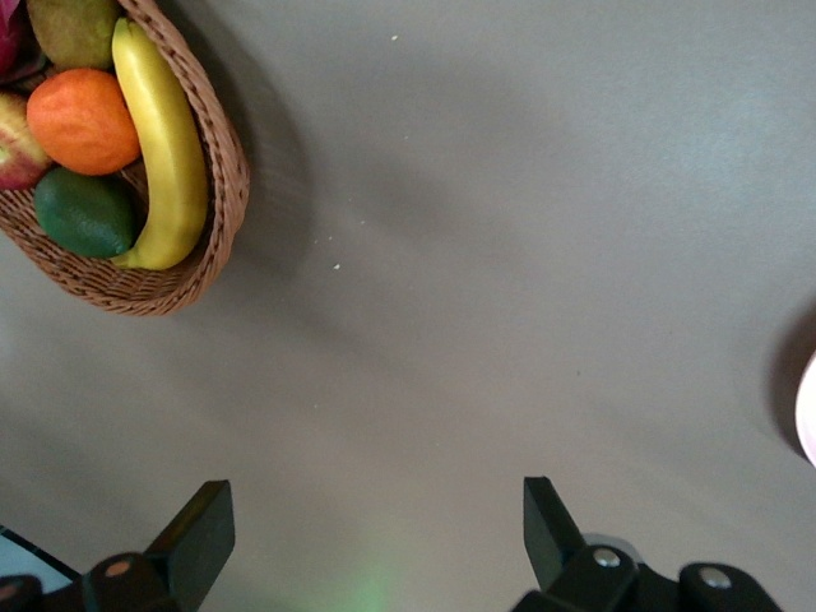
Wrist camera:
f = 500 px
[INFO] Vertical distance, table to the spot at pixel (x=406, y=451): 0.0 centimetres.
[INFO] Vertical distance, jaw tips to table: 25.0 centimetres.
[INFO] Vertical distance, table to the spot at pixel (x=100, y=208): 6.1 centimetres.
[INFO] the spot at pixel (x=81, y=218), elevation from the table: 6.9 centimetres.
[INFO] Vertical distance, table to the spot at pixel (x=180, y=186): 5.0 centimetres.
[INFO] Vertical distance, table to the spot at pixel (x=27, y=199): 4.4 centimetres.
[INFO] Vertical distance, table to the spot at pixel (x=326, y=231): 0.0 centimetres.
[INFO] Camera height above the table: 37.1 centimetres.
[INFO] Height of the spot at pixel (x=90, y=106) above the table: 6.9 centimetres.
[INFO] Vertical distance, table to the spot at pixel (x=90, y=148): 7.0 centimetres.
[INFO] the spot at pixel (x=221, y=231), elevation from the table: 6.7 centimetres.
